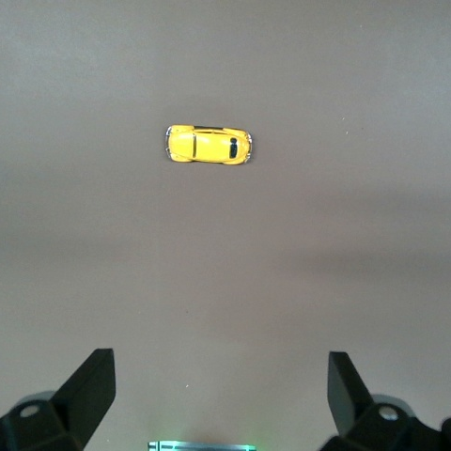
(1) Please say whether the yellow car lies to the right of the robot's hand.
A: No
B: Yes
Solution: A: No
(2) How far does the hand need to go straight ahead to be even with the yellow car?
A: 54.2 cm
B: 31.6 cm
Solution: B: 31.6 cm
